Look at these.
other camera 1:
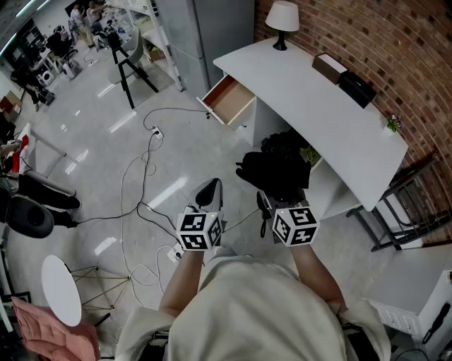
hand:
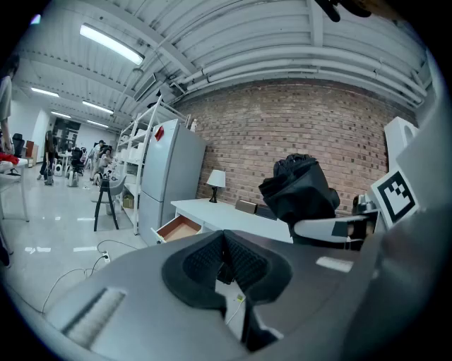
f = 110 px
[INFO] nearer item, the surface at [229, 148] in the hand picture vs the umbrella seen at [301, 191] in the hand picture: the umbrella seen at [301, 191] in the hand picture
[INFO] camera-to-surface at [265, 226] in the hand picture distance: 77.0 cm
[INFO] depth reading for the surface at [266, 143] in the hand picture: 113.4 cm
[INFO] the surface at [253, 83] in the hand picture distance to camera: 128.2 cm
